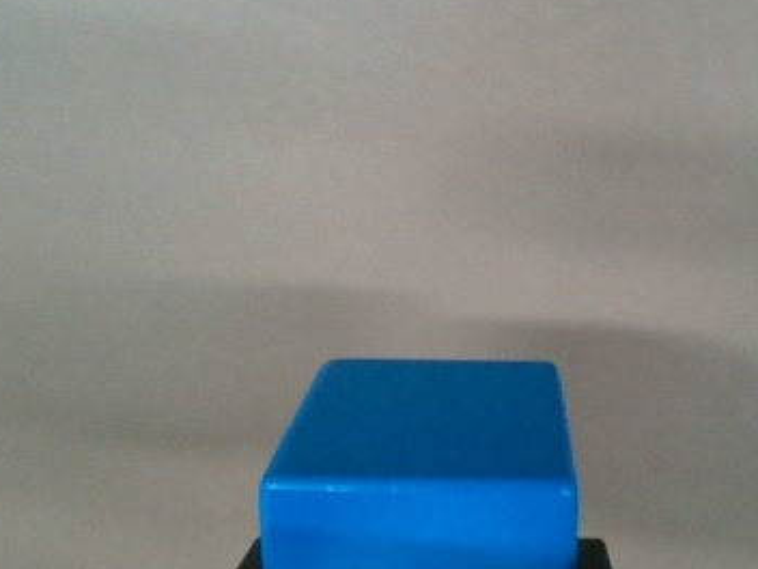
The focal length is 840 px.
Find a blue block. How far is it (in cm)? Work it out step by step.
Location: (420, 503)
Opposite edges: (263, 548), (576, 548)
Apparent size = 576 − 263 = 313 px
Actual size ≈ 4.8 cm
Distance = focal length × actual size / apparent size = 840 × 4.8 / 313 = 12.9 cm
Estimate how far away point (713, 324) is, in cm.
23.2
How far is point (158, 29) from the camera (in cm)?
21.7
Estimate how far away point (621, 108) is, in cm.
21.7
